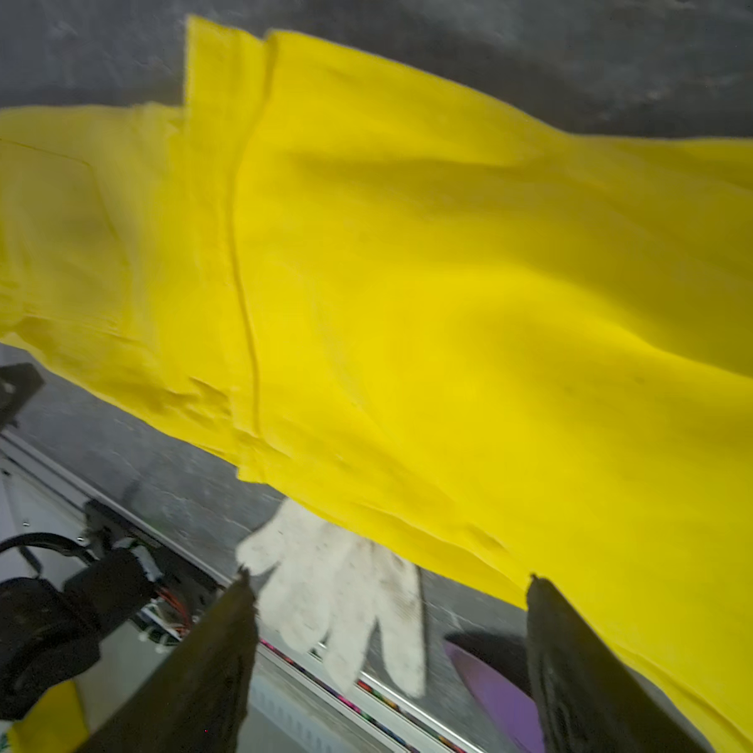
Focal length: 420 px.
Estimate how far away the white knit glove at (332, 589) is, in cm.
26.7
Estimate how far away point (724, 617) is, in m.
0.152
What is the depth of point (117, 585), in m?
0.374
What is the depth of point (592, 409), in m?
0.151
